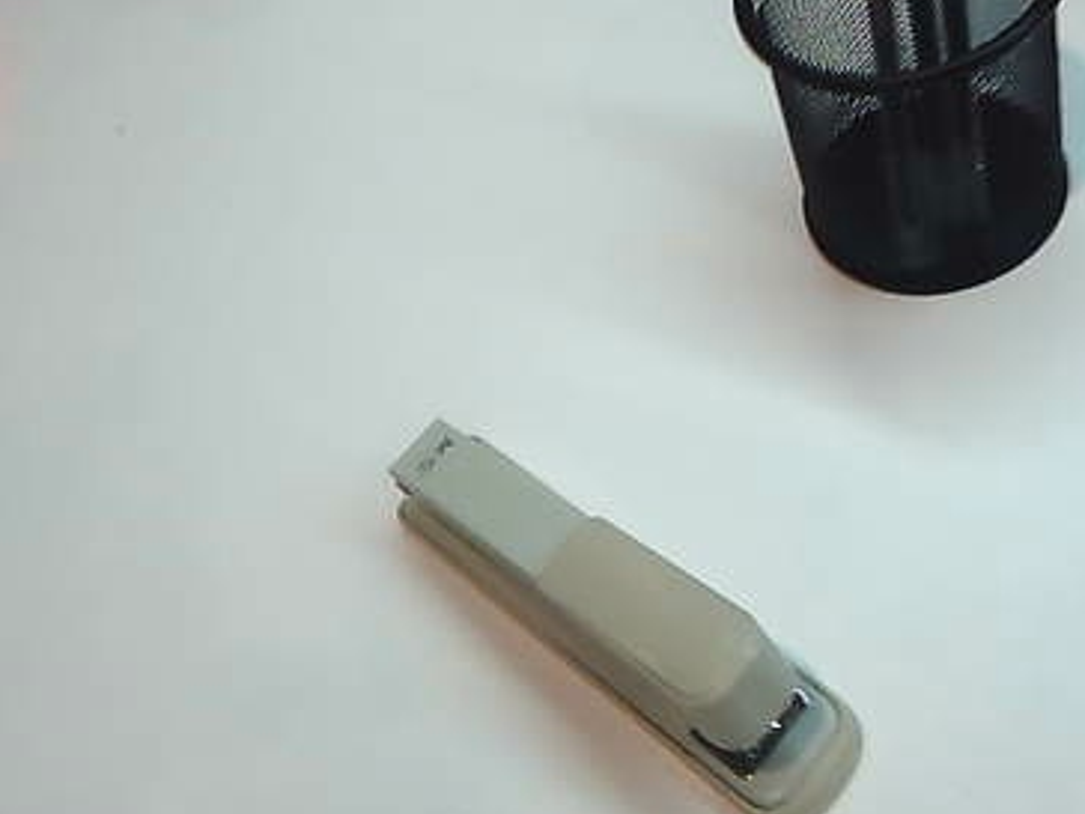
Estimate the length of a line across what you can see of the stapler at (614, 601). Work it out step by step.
Physical span ≈ 15.6 cm
Endpoints: (421, 437), (839, 792)
Span in pixels = √((839 − 421)² + (792 − 437)²) = 548 px
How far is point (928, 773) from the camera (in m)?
0.34
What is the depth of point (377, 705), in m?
0.40
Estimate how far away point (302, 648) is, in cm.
42.0
